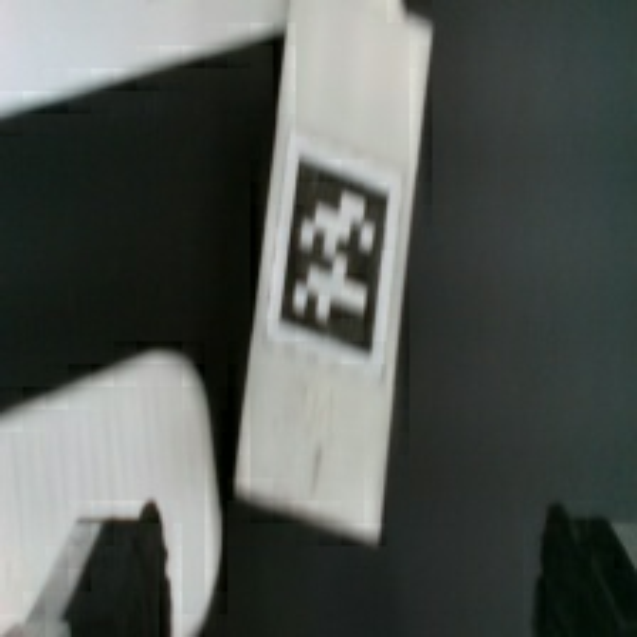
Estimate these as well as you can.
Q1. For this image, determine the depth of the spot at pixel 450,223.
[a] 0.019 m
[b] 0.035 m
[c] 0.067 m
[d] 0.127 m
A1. d

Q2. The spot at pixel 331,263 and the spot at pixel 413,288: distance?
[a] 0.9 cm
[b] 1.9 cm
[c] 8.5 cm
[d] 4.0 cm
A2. d

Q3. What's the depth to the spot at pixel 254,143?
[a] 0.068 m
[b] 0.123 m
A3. b

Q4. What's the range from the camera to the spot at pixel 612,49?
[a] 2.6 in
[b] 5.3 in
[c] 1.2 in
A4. b

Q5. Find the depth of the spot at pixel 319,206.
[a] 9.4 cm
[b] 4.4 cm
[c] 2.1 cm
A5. a

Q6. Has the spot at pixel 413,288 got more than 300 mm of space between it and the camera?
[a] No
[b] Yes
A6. a

